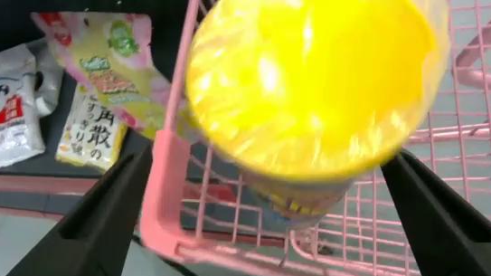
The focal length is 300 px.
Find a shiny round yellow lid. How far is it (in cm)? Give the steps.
Location: (309, 81)
Opposite edges: (185, 90), (437, 90)
Size in the image = 437 - 185 = 252 px
Real size: about 6.7 cm
Distance from the camera = focal length * real size / size in the image = 300 * 6.7 / 252 = 8.0 cm
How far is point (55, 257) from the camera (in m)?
0.071
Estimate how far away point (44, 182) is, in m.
0.544
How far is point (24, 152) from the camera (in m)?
0.544
